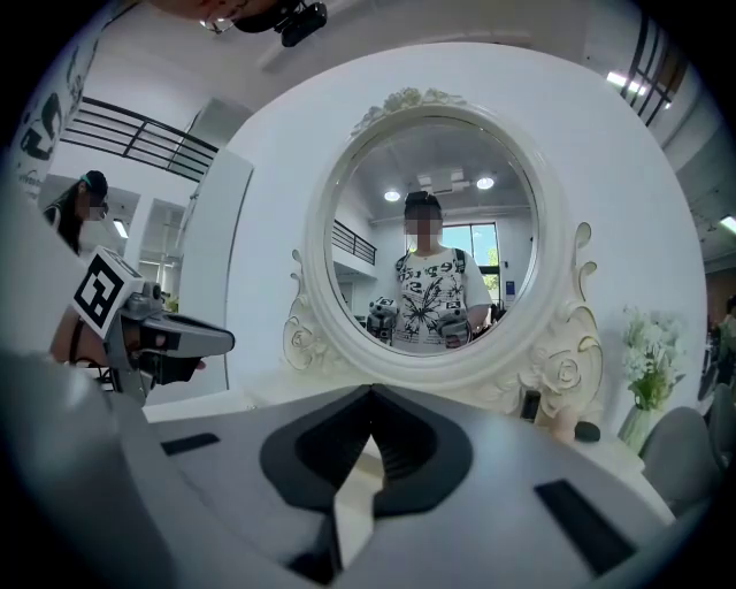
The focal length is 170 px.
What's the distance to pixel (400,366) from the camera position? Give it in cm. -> 26.9
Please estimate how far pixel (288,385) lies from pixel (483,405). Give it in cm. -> 38.6
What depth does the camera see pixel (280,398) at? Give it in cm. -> 28.3
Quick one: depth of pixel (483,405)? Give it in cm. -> 22.3
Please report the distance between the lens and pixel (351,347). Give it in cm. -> 31.3
